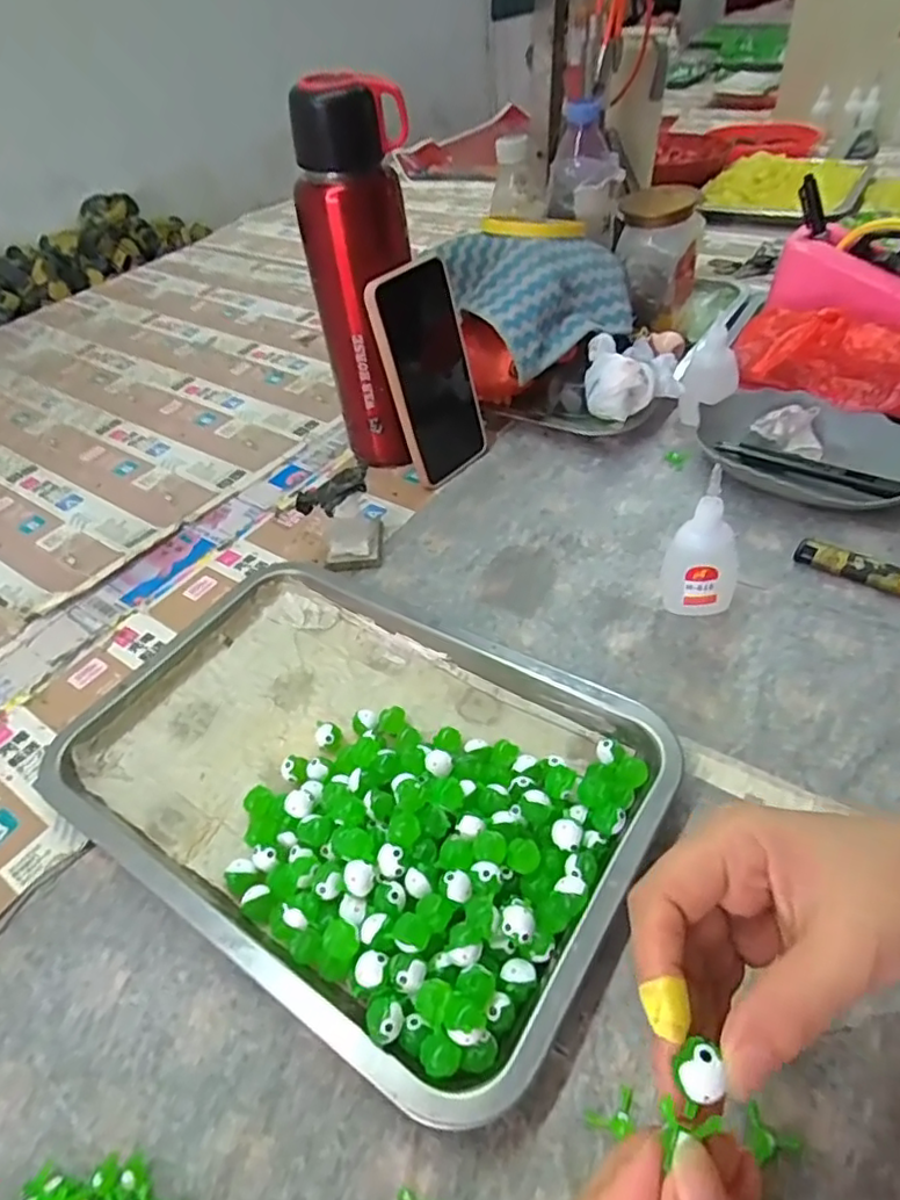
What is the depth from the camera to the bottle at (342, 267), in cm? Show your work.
Opposite edges: (352, 71), (359, 462)
Real size across the line of sight ≈ 30.2 cm
Size in the image = sqrt((359 - 352)^2 + (462 - 71)^2) = 391 px
Focal length ≈ 680 px
Depth = focal length * real size / size in the image = 680 * 30.2 / 391 = 52.5 cm
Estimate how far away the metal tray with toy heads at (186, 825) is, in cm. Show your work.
Opposite edges: (94, 705), (531, 1084)
Real size across the line of sight ≈ 31.3 cm
Size in the image = sqrt((531 - 94)^2 + (1084 - 705)^2) = 578 px
Depth = focal length * real size / size in the image = 680 * 31.3 / 578 = 36.8 cm
